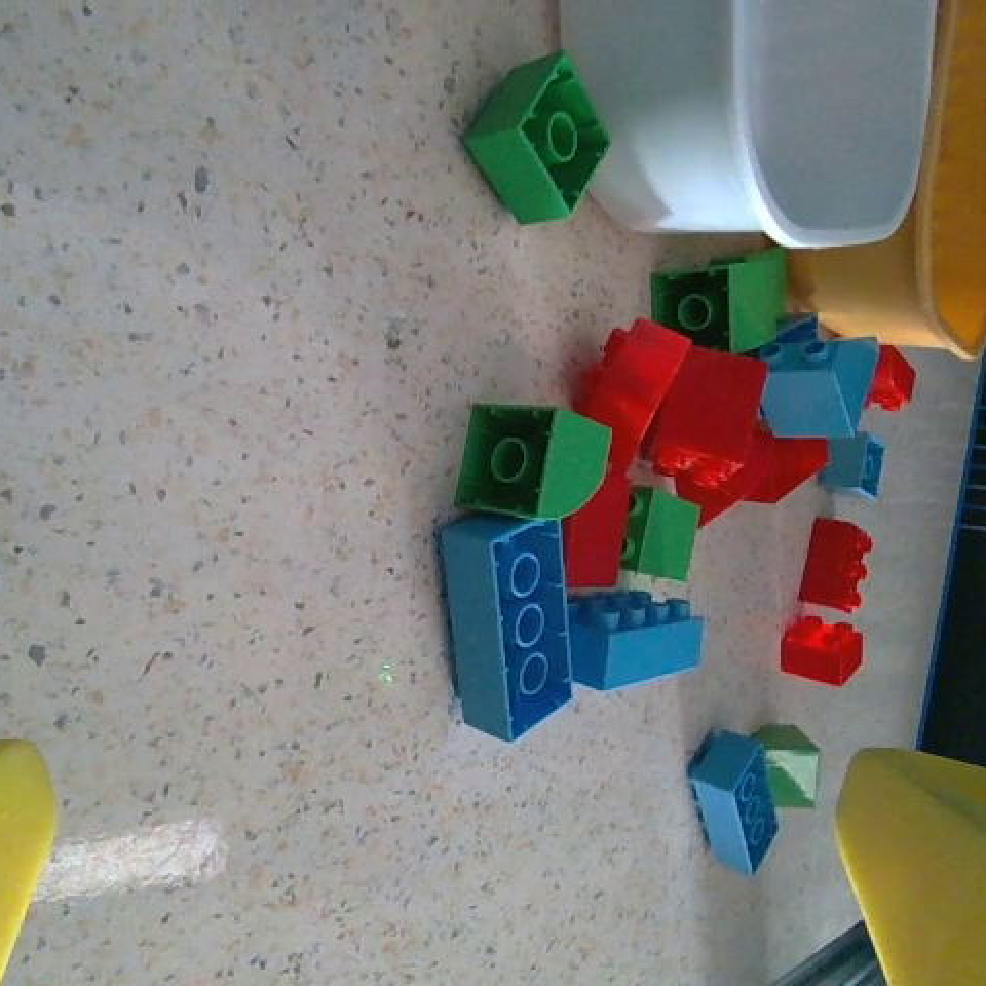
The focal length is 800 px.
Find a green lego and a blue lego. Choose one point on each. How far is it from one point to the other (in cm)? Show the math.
Green lego: pixel (539, 142), depth ≈ 21.9 cm
Blue lego: pixel (502, 563), depth ≈ 22.9 cm
Offset in the image plane ≈ 11.7 cm
Depth offset = 22.9 − 21.9 = 1.0 cm
Total distance = √(offset in the image plane² + depth offset²) = √(11.7² + 1.0²) = 11.7 cm
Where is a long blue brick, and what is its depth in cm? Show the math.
Position in the image: (730, 779)
Edges: (720, 733), (749, 873)
Size in pixels = √((749 − 720)² + (873 − 733)²) = 143 px
True size ≈ 6.9 cm
Depth = focal length × true size / size in pixels = 800 × 6.9 / 143 = 38.6 cm
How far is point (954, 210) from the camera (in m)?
0.389
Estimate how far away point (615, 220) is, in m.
0.280
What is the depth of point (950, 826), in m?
0.074
